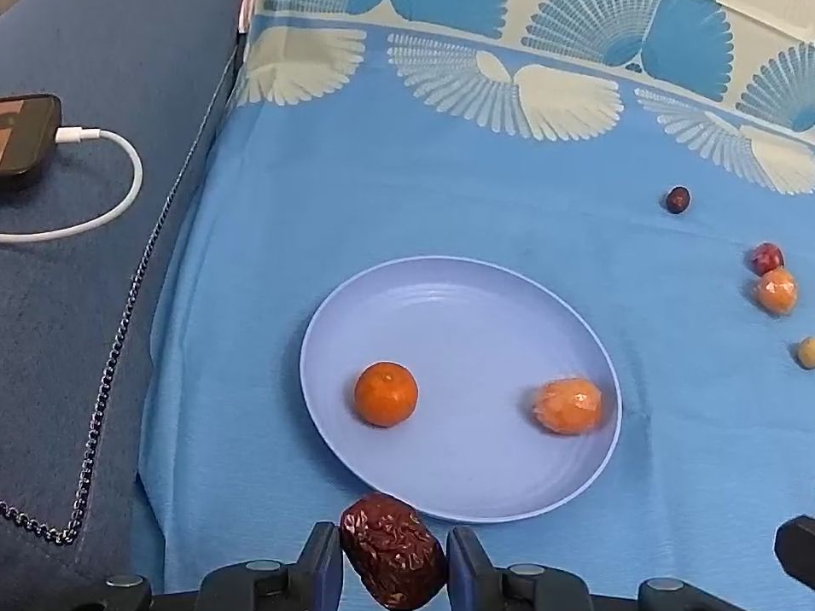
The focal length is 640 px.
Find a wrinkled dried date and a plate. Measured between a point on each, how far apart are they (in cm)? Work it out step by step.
Wrinkled dried date: pixel (394, 553), depth ≈ 13.2 cm
Plate: pixel (480, 334), depth ≈ 41.9 cm
Gap across the image ≈ 8.9 cm
Depth gap = 41.9 - 13.2 = 28.7 cm
Total distance = √(gap across the image² + depth gap²) = √(8.9² + 28.7²) = 30.0 cm
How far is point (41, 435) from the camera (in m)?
0.24
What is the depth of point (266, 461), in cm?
34.5
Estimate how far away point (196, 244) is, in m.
0.42
